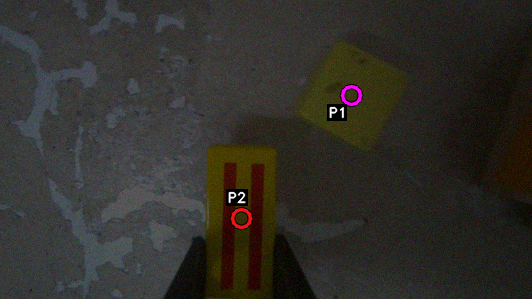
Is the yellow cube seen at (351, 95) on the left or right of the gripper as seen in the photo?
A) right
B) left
A
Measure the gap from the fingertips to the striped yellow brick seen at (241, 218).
2 centimeters
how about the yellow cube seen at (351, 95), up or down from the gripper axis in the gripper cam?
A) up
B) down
A
